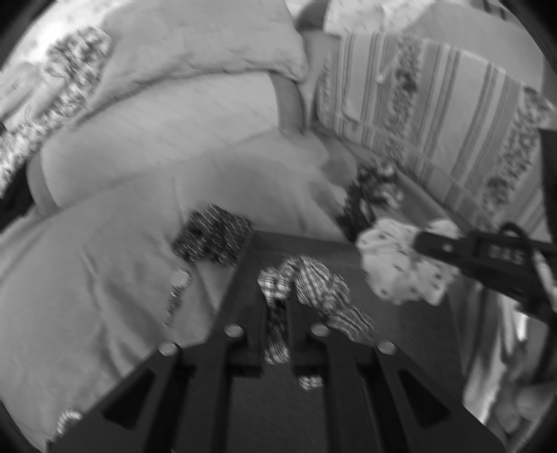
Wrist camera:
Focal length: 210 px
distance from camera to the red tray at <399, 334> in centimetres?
17.7 centimetres.
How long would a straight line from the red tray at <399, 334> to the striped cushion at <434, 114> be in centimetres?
38.7 centimetres.
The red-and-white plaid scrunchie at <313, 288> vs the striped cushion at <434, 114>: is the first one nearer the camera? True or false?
True.
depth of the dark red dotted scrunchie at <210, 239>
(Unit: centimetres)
23.4 centimetres.
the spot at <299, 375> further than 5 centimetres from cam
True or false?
True.
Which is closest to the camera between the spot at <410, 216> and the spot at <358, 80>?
The spot at <410, 216>.
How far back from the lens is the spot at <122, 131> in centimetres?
34.0 centimetres.
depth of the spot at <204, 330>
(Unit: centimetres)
18.7 centimetres.
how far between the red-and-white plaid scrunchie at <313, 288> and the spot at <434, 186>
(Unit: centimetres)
39.8 centimetres.
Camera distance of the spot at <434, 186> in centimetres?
34.7 centimetres.
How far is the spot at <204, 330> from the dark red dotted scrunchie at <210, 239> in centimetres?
10.0 centimetres.
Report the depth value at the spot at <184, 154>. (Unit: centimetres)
44.2 centimetres.
